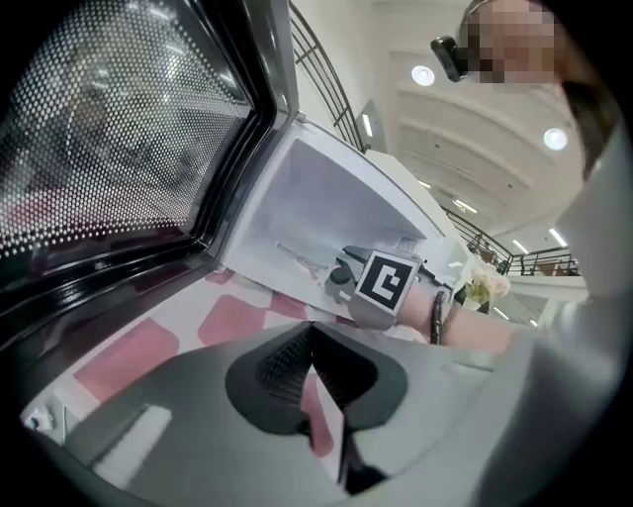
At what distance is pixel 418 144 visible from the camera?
8.365 ft

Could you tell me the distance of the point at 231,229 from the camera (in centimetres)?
17.5

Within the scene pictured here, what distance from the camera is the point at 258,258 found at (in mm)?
209

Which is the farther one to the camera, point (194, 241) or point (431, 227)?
point (431, 227)

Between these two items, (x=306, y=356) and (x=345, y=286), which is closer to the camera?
(x=306, y=356)

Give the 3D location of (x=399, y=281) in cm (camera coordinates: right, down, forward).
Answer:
(7.6, 2.7, 12.3)

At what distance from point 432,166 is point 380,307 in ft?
14.475

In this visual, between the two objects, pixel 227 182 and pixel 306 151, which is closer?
pixel 227 182

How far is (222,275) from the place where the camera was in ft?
0.635

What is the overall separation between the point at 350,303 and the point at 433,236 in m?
0.216

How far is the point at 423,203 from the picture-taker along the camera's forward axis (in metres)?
2.048

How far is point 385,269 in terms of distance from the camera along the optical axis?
13.7 cm

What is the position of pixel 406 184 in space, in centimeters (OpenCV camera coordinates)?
(149.8, -109.9, 210.9)

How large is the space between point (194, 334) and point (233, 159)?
0.174 metres

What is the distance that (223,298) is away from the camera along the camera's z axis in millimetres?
167

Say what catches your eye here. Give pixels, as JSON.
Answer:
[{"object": "door", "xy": [119, 148]}]

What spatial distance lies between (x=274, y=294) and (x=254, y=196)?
0.490ft

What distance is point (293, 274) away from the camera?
0.766 feet
